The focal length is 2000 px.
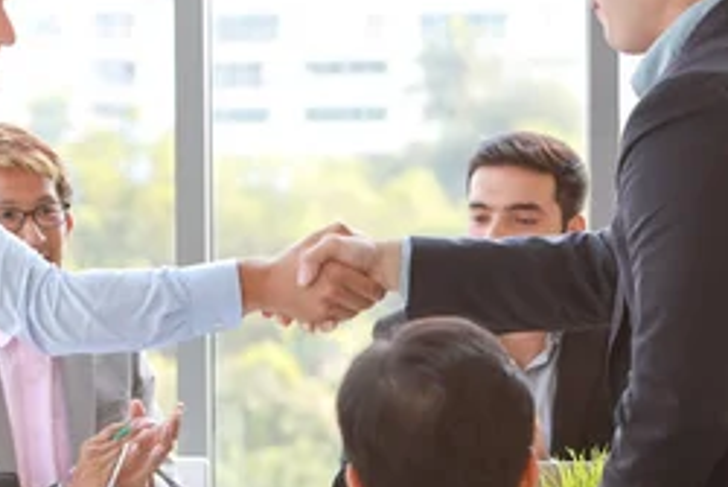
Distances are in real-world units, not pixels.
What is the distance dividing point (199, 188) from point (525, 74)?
29.0 inches

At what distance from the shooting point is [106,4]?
429 centimetres

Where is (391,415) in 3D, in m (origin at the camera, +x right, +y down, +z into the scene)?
(0.02, 0.15, 1.80)

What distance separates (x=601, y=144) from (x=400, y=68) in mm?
452

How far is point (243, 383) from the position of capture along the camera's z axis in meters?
4.34

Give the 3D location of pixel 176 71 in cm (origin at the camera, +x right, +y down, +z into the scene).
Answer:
(-40, -37, 426)

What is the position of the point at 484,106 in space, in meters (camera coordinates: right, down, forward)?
(0.26, -0.29, 4.28)

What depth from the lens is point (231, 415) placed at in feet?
14.3

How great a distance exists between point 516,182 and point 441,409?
68.8 inches

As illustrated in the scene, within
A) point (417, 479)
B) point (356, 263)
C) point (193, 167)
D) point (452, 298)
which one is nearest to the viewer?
point (417, 479)

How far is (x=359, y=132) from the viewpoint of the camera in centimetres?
428

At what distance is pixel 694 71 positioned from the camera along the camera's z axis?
6.62ft

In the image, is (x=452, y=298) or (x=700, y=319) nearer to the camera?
(x=700, y=319)

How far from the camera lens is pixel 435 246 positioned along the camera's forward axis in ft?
8.56

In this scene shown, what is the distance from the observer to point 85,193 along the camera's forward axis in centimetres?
432

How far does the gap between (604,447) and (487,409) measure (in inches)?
61.9

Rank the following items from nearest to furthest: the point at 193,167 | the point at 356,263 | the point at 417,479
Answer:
1. the point at 417,479
2. the point at 356,263
3. the point at 193,167

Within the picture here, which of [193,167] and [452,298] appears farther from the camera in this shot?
[193,167]

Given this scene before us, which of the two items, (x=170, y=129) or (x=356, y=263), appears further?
(x=170, y=129)

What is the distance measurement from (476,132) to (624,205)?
2239 millimetres

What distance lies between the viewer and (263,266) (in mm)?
3256

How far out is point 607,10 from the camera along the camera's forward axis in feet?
7.22

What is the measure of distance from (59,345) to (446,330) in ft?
4.35
